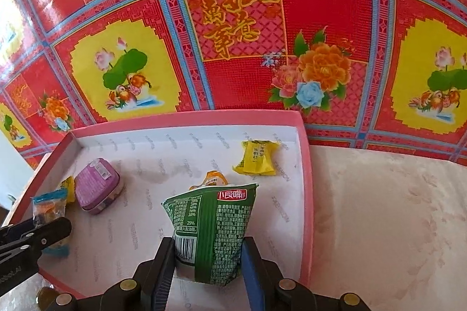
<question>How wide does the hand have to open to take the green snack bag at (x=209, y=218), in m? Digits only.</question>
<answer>0.038</answer>
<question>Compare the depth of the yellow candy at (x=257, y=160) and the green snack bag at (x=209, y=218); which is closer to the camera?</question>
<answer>green snack bag</answer>
